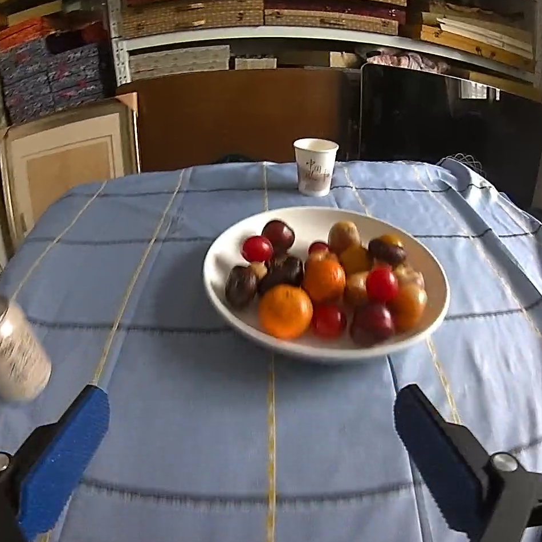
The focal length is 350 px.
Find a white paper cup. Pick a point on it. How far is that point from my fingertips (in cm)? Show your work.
Where the fingertips would meet: pixel (250, 383), depth ≈ 13.1 cm
White paper cup: pixel (315, 165), depth ≈ 52.7 cm
Forward = object depth - fingertip depth = 52.7 - 13.1 = 39.6 cm
Right of the fingertips ≈ 10.3 cm
Down from the fingertips ≈ -23.6 cm
Straight-line distance = √(forward² + right² + down²) = √(39.6² + 10.3² + (-23.6)²) = 47.2 cm
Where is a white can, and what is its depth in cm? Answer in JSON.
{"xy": [7, 350], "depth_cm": 23.4}
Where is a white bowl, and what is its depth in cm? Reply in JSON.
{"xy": [437, 281], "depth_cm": 33.7}
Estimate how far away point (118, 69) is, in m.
1.112
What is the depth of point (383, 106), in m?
1.121
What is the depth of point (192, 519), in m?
0.201
